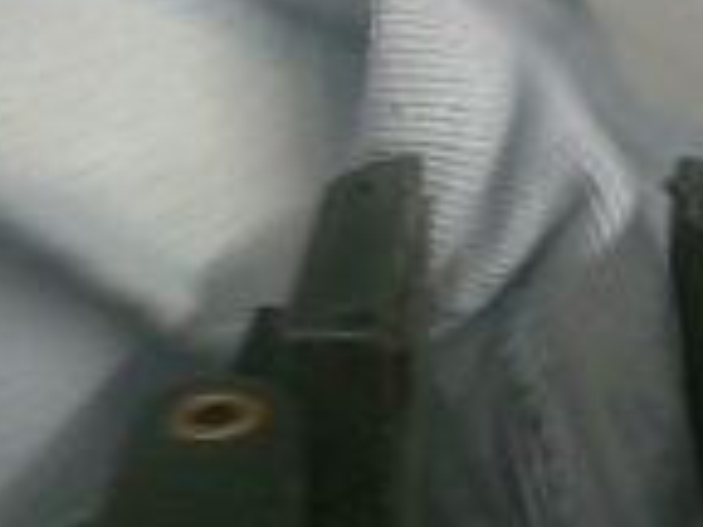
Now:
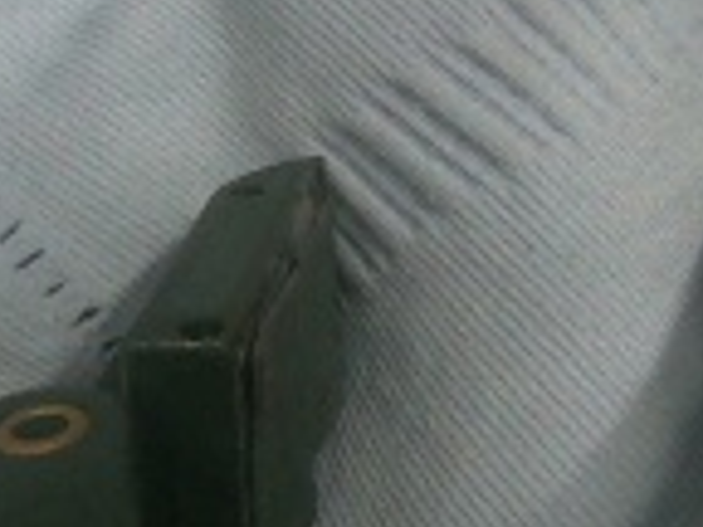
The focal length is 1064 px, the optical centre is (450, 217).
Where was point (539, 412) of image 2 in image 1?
hidden
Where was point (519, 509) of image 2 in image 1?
hidden
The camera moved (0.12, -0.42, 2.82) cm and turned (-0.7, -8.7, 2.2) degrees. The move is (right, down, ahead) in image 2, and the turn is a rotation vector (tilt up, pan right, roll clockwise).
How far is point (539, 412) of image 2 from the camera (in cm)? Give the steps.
Same point in image 1: hidden, so can't triangulate
Depth ≈ 9.8 cm
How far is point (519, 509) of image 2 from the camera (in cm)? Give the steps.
Same point in image 1: hidden, so can't triangulate
Depth ≈ 9.6 cm
